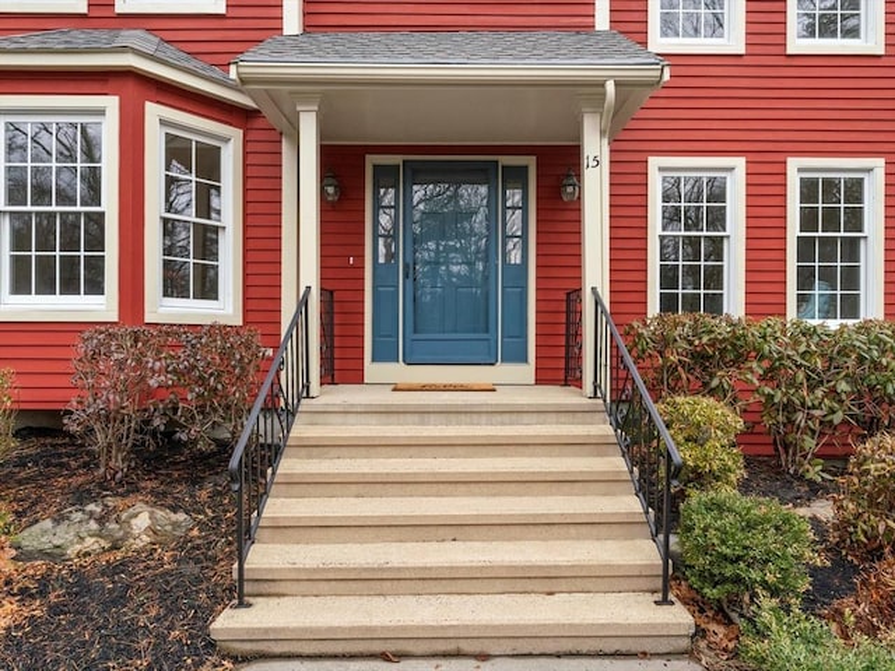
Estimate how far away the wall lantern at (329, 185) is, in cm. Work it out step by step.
Opposite edges: (331, 171), (330, 203)
Actual span ~ 31.2 cm
Span in the image = sqrt((331 - 330)**2 + (203 - 171)**2) = 32 px
Focal length ~ 570 px
Depth = focal length * actual span / span in the image = 570 * 31.2 / 32 = 555.8 cm
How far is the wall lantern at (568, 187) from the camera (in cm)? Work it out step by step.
Opposite edges: (570, 169), (570, 202)
Actual span ~ 32.9 cm
Span in the image = 202 - 169 = 33 px
Depth = focal length * actual span / span in the image = 570 * 32.9 / 33 = 568.3 cm
